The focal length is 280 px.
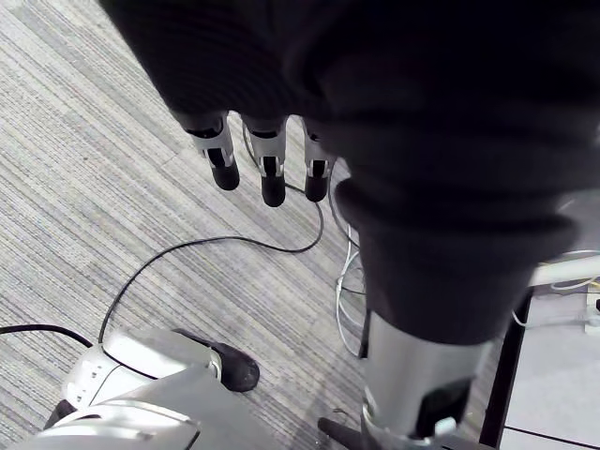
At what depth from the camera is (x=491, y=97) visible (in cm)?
4.3

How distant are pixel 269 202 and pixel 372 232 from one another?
0.124m

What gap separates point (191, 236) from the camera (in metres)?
0.554

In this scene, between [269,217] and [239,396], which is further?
[269,217]

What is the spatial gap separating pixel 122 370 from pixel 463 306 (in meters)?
0.271

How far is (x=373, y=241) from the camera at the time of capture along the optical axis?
0.216ft

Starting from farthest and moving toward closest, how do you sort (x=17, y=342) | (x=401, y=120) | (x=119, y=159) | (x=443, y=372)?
(x=119, y=159), (x=17, y=342), (x=443, y=372), (x=401, y=120)

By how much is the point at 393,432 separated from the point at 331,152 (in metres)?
0.096

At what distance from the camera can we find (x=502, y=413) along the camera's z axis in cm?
73.0

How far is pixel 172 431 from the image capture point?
118 mm

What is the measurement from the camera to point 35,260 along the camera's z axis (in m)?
0.452

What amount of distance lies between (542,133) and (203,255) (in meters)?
0.566

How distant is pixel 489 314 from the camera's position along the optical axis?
0.065 meters

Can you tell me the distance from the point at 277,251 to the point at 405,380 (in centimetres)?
54.0

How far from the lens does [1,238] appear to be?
44.1cm

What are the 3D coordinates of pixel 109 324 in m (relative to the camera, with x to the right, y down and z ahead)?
(-0.328, 0.148, 0.468)

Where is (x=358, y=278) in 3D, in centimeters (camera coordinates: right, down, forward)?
(11.9, 10.6, 67.9)

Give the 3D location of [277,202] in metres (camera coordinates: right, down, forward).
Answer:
(-0.020, -0.021, 0.180)

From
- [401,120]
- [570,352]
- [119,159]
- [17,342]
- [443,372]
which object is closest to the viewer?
[401,120]

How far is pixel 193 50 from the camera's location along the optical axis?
61mm

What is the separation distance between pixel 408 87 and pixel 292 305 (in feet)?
1.902

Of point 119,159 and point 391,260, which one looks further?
point 119,159
